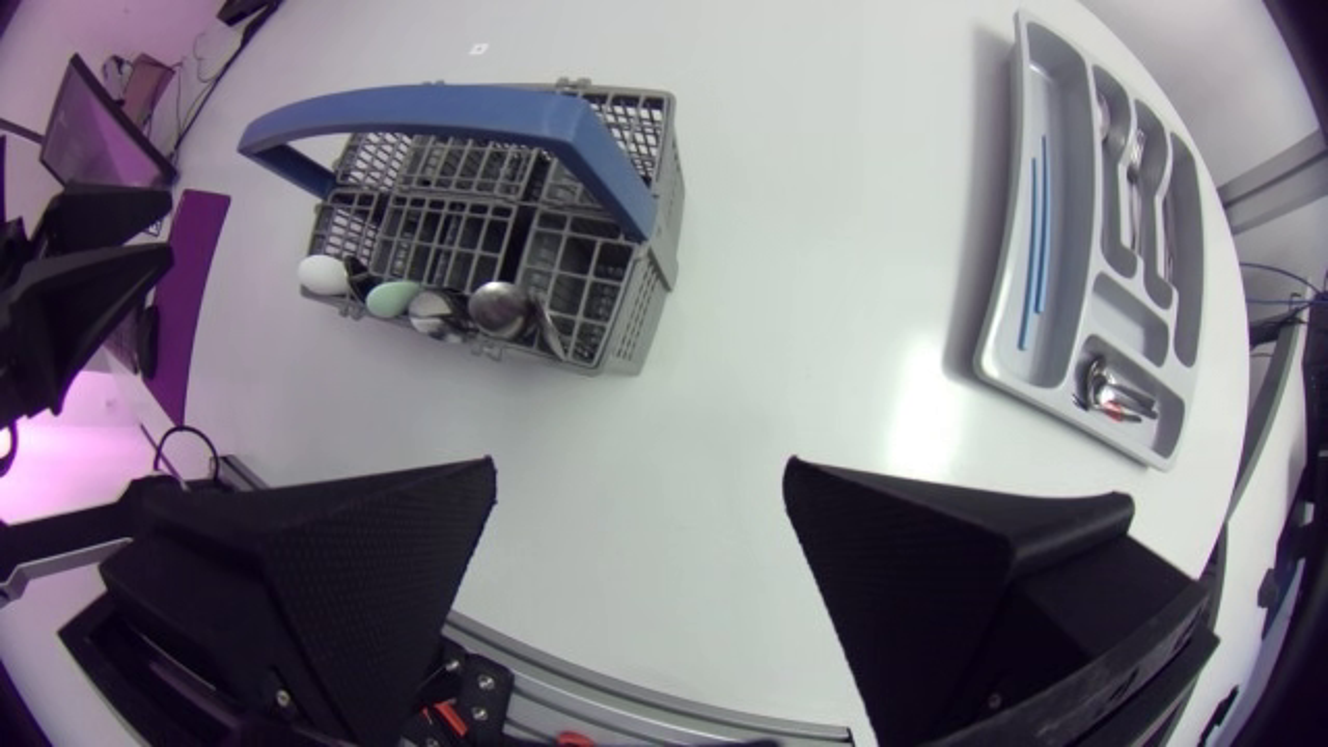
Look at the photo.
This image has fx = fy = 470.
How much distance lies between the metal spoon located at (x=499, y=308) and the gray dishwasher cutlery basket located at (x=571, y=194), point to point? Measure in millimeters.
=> 68
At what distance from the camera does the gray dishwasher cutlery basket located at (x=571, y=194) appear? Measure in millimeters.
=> 222
